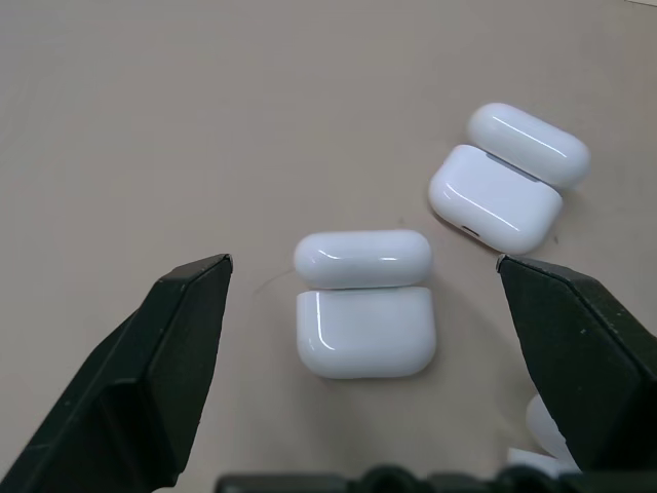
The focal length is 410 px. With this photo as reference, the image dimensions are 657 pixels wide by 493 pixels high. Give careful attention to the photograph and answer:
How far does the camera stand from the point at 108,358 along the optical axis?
0.061 metres

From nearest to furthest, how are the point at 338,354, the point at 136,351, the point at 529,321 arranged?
the point at 136,351 → the point at 529,321 → the point at 338,354

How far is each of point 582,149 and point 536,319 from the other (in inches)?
3.75

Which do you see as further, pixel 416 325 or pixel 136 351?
pixel 416 325

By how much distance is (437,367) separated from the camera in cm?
13.8

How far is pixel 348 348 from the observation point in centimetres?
12.4

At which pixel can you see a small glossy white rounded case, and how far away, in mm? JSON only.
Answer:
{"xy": [364, 304], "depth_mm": 130}

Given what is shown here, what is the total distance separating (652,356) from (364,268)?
0.078 m

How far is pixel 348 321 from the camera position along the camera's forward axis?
0.127 m

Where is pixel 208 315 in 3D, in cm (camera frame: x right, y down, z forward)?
(-2.5, 1.4, 8.5)

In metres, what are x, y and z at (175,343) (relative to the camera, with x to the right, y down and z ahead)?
(-0.025, 0.016, 0.067)

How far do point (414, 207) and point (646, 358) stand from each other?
0.114 m

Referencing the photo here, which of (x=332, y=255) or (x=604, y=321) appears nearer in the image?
(x=604, y=321)

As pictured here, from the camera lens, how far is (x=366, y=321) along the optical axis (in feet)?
0.418

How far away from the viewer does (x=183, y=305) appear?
2.76 inches

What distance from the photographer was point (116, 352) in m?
0.061

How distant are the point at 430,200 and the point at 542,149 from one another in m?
0.045

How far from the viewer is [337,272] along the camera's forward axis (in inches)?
5.04
